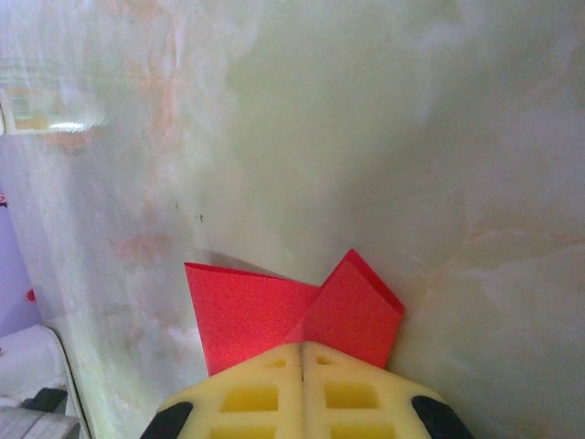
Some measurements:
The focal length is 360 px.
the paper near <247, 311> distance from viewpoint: 4 inches
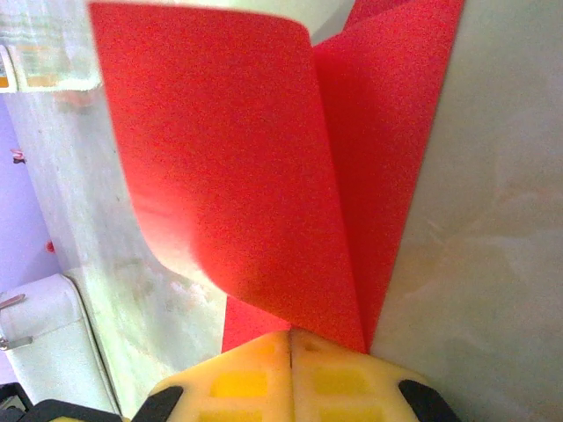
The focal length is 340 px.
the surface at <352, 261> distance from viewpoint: 3 inches
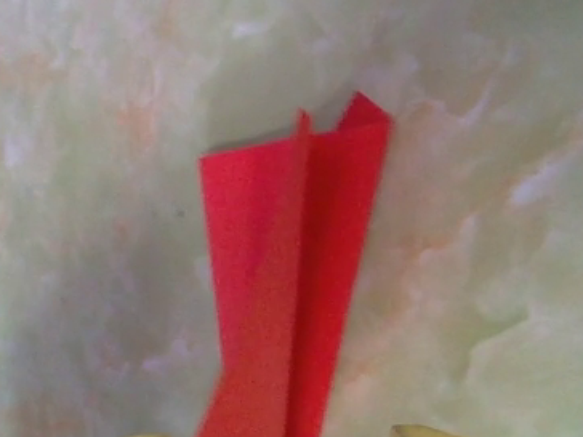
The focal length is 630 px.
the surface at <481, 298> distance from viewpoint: 6 inches
